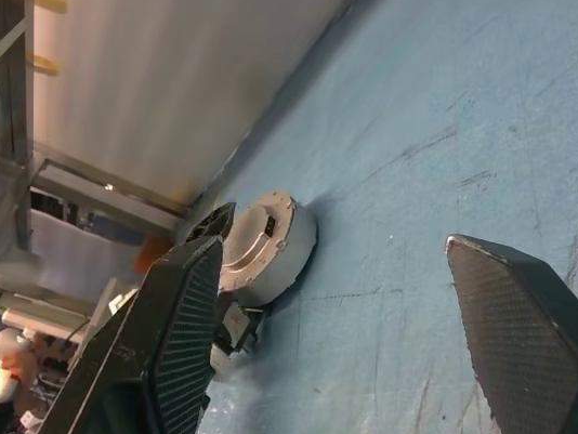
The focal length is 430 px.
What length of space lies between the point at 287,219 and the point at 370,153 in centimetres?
7.7

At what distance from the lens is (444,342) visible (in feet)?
0.582

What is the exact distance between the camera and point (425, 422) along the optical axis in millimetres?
169

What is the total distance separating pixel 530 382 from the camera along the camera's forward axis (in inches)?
2.83

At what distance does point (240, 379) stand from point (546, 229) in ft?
0.859

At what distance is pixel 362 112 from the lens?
353mm

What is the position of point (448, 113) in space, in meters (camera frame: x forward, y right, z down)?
(0.241, 0.091, -0.059)

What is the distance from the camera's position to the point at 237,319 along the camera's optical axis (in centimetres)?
32.1

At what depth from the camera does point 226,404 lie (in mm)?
349

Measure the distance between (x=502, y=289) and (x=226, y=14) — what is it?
2.071ft

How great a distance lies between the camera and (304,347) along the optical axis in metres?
0.275

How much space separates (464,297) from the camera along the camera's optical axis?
9.8 centimetres

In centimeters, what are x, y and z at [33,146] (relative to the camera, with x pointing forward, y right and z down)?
(85.6, -52.2, -14.4)

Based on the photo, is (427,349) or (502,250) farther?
(427,349)

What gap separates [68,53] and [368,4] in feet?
1.726

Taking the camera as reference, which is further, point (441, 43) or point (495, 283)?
point (441, 43)

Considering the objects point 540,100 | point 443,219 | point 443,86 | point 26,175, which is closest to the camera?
point 540,100

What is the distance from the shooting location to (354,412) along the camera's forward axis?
20.8 centimetres

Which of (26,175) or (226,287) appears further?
(26,175)

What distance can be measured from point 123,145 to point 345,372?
0.748 meters

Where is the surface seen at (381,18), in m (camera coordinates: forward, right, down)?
(0.407, 0.090, -0.192)

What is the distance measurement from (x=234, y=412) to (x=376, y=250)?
0.178 meters

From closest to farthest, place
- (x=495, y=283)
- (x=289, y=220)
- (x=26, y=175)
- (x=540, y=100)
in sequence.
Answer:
1. (x=495, y=283)
2. (x=540, y=100)
3. (x=289, y=220)
4. (x=26, y=175)
